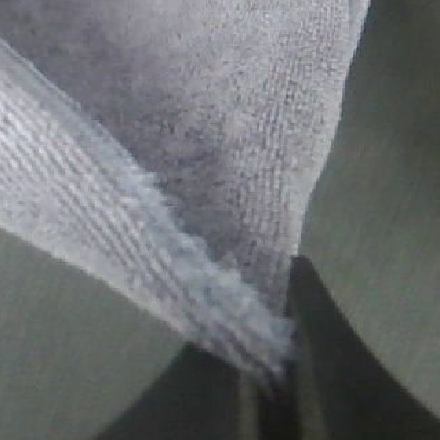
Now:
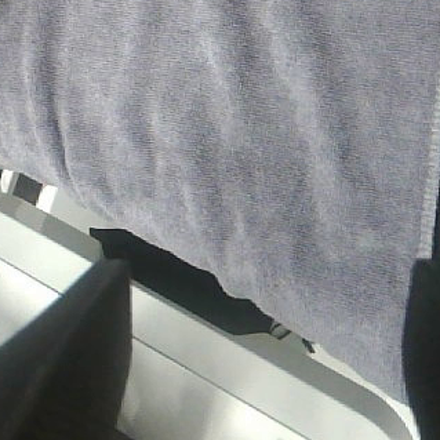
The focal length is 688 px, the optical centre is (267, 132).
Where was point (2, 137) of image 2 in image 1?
out of view
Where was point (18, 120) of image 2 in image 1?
out of view
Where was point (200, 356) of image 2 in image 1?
out of view
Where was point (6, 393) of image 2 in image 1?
on the gripper
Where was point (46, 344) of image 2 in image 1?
on the gripper
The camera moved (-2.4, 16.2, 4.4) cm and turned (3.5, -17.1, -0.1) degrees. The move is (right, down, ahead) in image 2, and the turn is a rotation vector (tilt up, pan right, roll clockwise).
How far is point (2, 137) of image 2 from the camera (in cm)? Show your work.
Same point in image 1: out of view, so can't triangulate
Depth ~ 34.3 cm
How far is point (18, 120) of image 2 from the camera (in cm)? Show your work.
Same point in image 1: out of view, so can't triangulate
Depth ~ 33.7 cm
